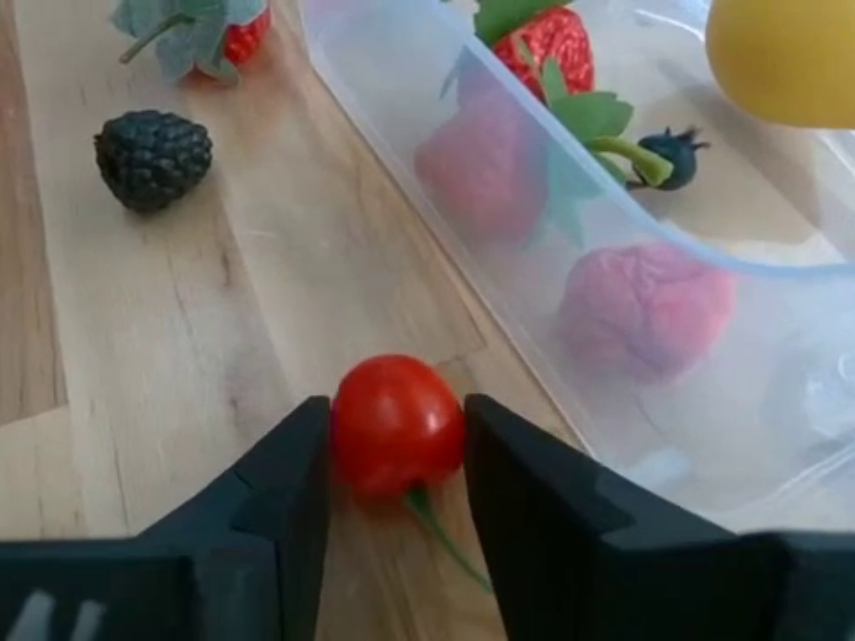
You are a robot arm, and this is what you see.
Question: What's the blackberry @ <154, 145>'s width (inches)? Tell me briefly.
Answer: A gripper closing on the blackberry @ <154, 145> needs an opening of about 1.1 in.

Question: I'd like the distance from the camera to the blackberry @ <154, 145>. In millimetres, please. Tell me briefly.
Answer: In camera coordinates, the blackberry @ <154, 145> has a depth of 133 mm.

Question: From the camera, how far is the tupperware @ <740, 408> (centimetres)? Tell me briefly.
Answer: The camera is separated from the tupperware @ <740, 408> by 11.9 cm.

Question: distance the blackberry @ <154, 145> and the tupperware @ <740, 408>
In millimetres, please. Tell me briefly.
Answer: The blackberry @ <154, 145> and the tupperware @ <740, 408> sit about 140 mm from each other.

